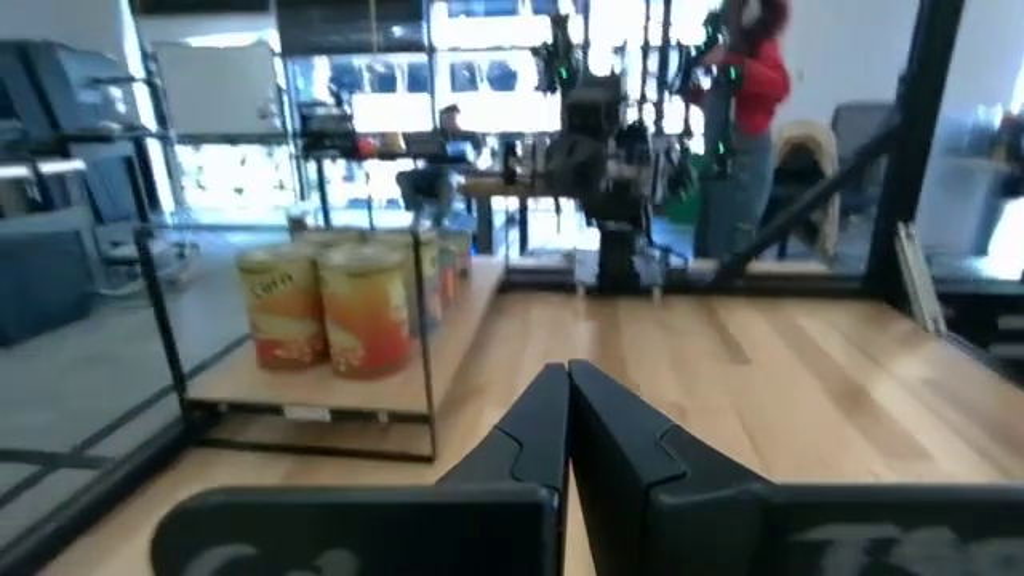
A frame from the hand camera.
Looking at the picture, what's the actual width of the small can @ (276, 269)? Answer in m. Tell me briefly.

The small can @ (276, 269) is roughly 0.058 m across.

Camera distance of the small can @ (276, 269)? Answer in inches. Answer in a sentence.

From the lens, the small can @ (276, 269) is about 16.1 in away.

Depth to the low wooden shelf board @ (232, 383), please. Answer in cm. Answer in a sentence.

Along the camera's viewing axis, the low wooden shelf board @ (232, 383) is 41.9 cm out.

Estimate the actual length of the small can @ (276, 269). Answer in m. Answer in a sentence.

Based on the photo, the length of the small can @ (276, 269) is estimated at 0.102 m.

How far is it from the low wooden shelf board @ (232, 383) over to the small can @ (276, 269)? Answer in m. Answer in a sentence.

Measured point to point, the low wooden shelf board @ (232, 383) and the small can @ (276, 269) are 0.101 m apart.

